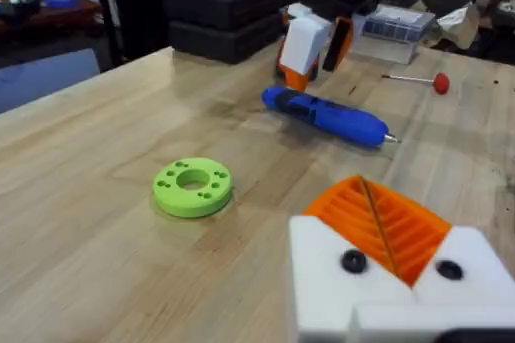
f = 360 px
### Give me the range from the camera to the blue screwdriver.
51.0cm

### Give me the range from the camera to the lime-green disc.
43.7cm

### What does the lime-green disc measure across?
8.6cm

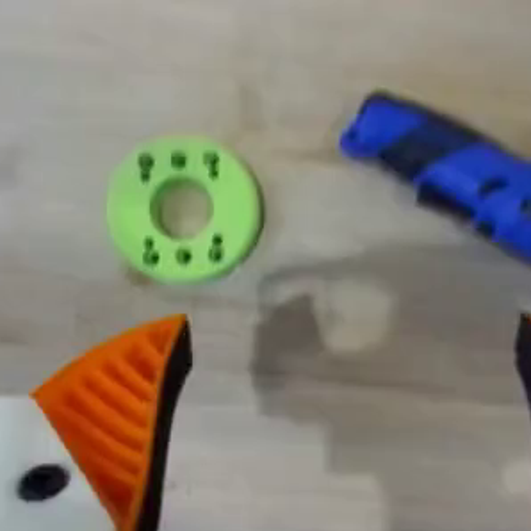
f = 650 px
### Give me the range from the camera to the lime-green disc.
38.9cm

### Give me the range from the camera to the blue screwdriver.
36.7cm

